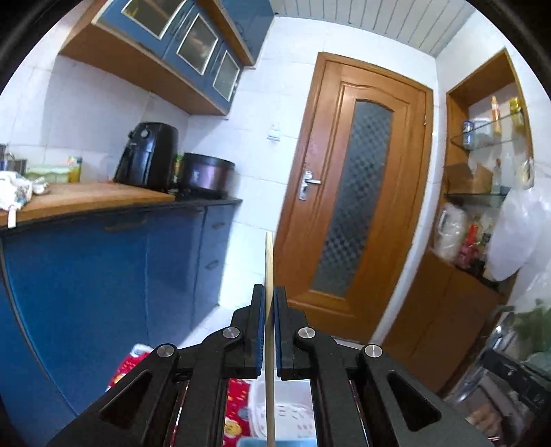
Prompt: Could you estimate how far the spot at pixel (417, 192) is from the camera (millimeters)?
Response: Approximately 1100 mm

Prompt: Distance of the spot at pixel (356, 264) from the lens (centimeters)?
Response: Approximately 126.7 cm

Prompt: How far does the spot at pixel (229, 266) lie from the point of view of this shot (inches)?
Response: Approximately 55.6 in

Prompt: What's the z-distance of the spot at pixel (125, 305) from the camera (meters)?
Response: Approximately 0.529 m

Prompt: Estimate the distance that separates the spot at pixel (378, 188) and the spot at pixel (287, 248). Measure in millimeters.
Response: Approximately 689 mm

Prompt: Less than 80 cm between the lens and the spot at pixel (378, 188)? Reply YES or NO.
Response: NO

